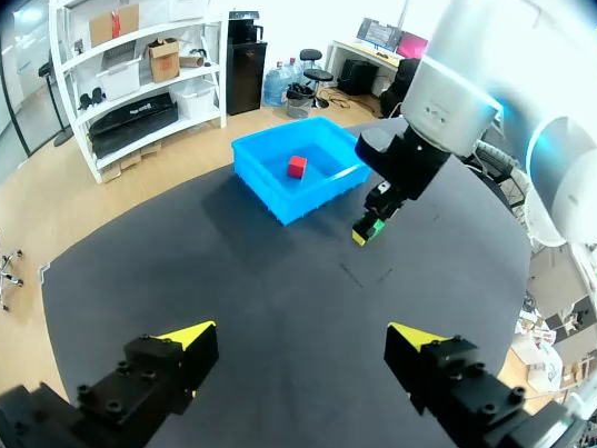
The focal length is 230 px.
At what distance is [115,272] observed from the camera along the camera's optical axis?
0.884ft

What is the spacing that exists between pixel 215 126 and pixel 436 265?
192.2 centimetres

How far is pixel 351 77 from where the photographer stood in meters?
2.388

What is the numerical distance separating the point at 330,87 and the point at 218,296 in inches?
121.38

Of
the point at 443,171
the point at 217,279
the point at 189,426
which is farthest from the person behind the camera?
the point at 443,171

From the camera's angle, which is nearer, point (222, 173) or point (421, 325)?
point (421, 325)

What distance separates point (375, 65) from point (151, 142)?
265.7 cm

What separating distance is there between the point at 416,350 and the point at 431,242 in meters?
0.399

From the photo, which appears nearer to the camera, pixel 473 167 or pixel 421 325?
pixel 421 325

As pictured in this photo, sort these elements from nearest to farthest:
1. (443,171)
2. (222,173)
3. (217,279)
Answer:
(217,279) → (222,173) → (443,171)

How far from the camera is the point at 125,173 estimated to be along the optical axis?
4.402 ft

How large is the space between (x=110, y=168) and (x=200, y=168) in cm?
76.3

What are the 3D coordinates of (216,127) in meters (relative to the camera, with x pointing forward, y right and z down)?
(1.771, -0.689, -0.824)

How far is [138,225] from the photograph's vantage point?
0.330 metres

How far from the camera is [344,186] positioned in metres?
0.417

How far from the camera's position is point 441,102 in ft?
0.540

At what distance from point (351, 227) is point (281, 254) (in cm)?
13.4

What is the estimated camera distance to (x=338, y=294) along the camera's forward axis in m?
0.318

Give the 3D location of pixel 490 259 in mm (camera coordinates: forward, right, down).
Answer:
(416, 461, 75)

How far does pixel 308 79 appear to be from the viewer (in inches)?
82.97

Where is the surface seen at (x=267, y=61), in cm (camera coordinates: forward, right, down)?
(181.7, -29.5, -154.5)

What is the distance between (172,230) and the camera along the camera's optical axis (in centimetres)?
33.7

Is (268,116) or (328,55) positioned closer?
(268,116)
